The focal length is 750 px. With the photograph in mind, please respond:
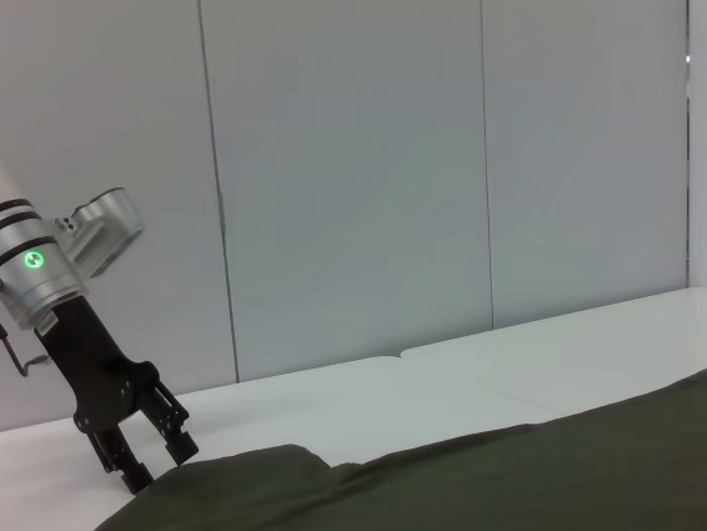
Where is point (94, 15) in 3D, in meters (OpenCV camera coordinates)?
(-0.271, -0.261, 0.806)

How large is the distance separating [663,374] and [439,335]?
1.036 feet

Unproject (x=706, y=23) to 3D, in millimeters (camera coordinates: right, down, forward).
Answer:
(527, -362, 1139)

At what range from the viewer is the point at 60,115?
80.4 centimetres

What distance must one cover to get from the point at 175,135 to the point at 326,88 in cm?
19.4

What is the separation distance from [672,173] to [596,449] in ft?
2.358

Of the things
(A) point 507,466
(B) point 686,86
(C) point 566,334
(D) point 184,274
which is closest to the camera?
(A) point 507,466

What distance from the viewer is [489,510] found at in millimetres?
516

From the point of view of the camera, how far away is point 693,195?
1.202 metres

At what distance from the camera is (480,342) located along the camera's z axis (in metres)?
1.014

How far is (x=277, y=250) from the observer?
927mm

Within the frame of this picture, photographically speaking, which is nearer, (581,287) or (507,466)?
(507,466)

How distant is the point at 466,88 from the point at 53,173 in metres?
0.528

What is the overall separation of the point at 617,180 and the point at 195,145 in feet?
2.113

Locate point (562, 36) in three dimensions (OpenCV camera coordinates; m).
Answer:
(0.293, -0.321, 1.070)

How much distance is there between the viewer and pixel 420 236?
101.2 cm

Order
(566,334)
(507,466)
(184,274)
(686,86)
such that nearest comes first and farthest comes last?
(507,466)
(184,274)
(566,334)
(686,86)

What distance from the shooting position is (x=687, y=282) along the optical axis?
1238mm

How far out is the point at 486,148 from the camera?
3.410ft

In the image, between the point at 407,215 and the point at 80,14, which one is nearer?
the point at 80,14

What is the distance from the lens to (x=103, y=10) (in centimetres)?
80.9

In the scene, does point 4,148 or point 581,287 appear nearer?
point 4,148

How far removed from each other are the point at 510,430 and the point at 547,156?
539 millimetres
